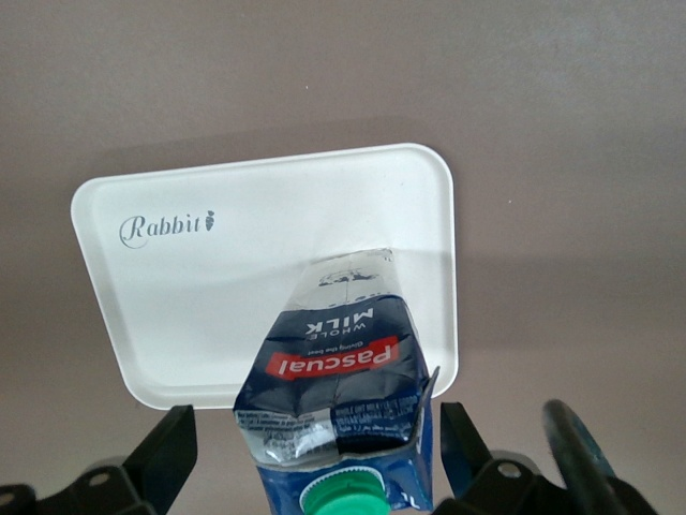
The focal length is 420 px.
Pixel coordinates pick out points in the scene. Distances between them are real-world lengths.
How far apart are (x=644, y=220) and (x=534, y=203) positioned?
0.277 feet

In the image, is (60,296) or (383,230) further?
(60,296)

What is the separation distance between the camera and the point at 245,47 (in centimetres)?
29.6

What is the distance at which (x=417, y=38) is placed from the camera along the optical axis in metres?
0.286

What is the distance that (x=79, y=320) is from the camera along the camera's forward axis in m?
0.380

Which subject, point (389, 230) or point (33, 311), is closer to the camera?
point (389, 230)

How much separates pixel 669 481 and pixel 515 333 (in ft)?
0.717

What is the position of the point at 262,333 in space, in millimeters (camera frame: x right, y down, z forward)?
(-74, 65, 366)

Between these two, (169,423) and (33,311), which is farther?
(33,311)

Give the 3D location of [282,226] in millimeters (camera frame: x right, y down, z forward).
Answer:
(-51, -26, 334)

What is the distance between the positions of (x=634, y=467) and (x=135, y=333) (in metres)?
0.479

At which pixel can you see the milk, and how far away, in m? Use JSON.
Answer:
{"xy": [338, 380], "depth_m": 0.161}

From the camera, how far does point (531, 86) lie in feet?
0.951

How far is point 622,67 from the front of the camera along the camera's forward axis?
0.281 metres

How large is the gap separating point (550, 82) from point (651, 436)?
32.5 cm

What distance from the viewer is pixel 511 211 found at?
0.319m

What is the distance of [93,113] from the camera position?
0.320 meters

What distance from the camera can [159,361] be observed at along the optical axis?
38.6 centimetres
